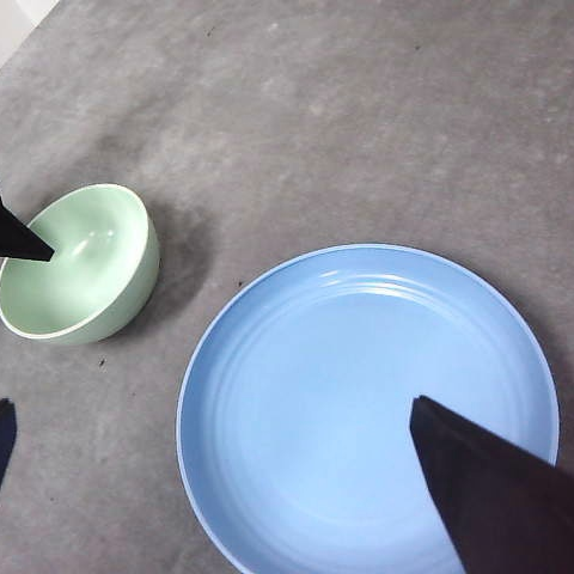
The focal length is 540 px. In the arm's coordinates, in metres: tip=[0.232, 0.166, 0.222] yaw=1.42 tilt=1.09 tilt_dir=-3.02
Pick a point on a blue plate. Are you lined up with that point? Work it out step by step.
Blue plate: at (307, 371)
Spot straight below the gripper: (398, 566)
Gap right in the image ≈ -0.029 m
Gap up in the image ≈ 0.107 m
Image right, in the arm's axes = (cos(yaw), sin(yaw)) = (cos(1.42), sin(1.42)) = (0.150, 0.989)
Image up, in the arm's axes = (-sin(yaw), cos(yaw)) = (-0.989, 0.150)
Move = gap right × image right + gap up × image up = -0.029 × (0.150, 0.989) + 0.107 × (-0.989, 0.150) = (-0.110, -0.013) m
New position = tip + move = (0.232, 0.166) + (-0.110, -0.013) = (0.122, 0.153) m
Distance to move = √((-0.110)² + (-0.013)²) = 0.111 m
Lined up (within 0.02 m)? 0.111 ≥ 0.02, so no
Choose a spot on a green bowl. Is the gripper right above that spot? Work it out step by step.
Green bowl: at (77, 298)
Spot straight below the gripper: (398, 566)
Gap right in the image ≈ -0.218 m
Gap up in the image ≈ 0.216 m
Image right, in the arm's axes = (cos(yaw), sin(yaw)) = (cos(1.42), sin(1.42)) = (0.150, 0.989)
Image up, in the arm's axes = (-sin(yaw), cos(yaw)) = (-0.989, 0.150)
Move = gap right × image right + gap up × image up = -0.218 × (0.150, 0.989) + 0.216 × (-0.989, 0.150) = (-0.246, -0.183) m
New position = tip + move = (0.232, 0.166) + (-0.246, -0.183) = (-0.014, -0.017) m
Distance to move = √((-0.246)² + (-0.183)²) = 0.307 m
Lined up (within 0.02 m)? 0.307 ≥ 0.02, so no
